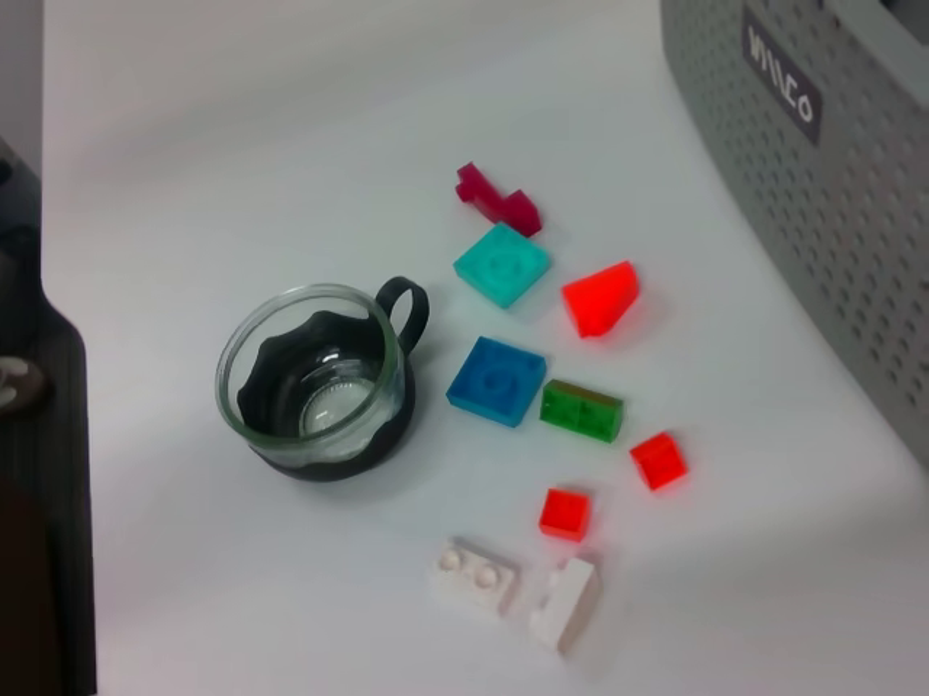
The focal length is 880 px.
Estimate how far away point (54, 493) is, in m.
1.374
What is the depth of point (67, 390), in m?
1.478
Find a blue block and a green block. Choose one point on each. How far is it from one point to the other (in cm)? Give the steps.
Blue block: at (498, 380), depth ~ 36.7 cm
Green block: at (585, 412), depth ~ 35.1 cm
Difference in the image plane ~ 3.7 cm
Depth difference = 36.7 - 35.1 = 1.6 cm
Distance = sqrt(difference in the image plane**2 + depth difference**2) = sqrt(3.7**2 + 1.6**2) = 4.0 cm
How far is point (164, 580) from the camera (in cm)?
36.3
